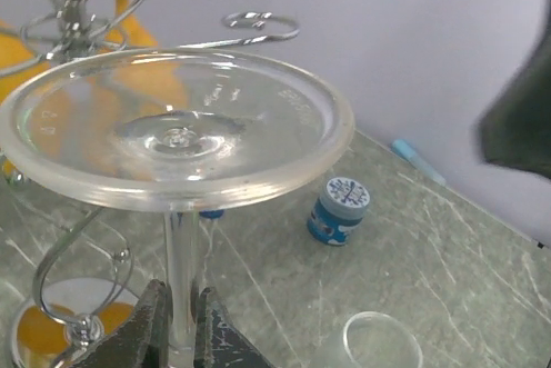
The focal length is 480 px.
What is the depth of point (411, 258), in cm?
66.0
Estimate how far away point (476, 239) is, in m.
0.714
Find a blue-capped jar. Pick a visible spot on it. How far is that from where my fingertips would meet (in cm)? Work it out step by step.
Where the fingertips would meet: pixel (190, 296), depth ≈ 14.9 cm
Blue-capped jar: pixel (340, 209), depth ≈ 60.4 cm
Ahead = object depth - fingertip depth = 60.4 - 14.9 = 45.5 cm
Right of the fingertips ≈ 17.1 cm
Down from the fingertips ≈ -5.6 cm
Distance = √(ahead² + right² + down²) = √(45.5² + 17.1² + (-5.6)²) = 48.9 cm
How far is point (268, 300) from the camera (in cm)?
56.6
